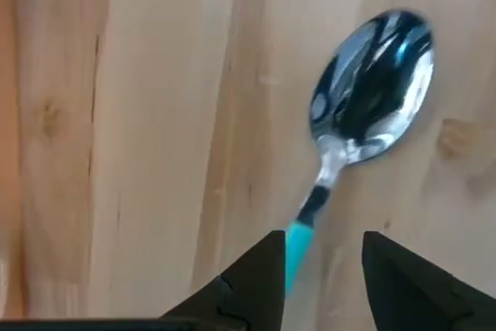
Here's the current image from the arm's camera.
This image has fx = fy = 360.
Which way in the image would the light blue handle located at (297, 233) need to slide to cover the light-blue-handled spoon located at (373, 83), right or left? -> Right
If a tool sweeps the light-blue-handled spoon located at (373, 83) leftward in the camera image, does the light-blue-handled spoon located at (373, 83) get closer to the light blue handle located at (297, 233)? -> Yes
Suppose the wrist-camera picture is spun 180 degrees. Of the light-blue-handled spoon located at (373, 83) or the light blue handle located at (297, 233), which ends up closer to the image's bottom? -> The light-blue-handled spoon
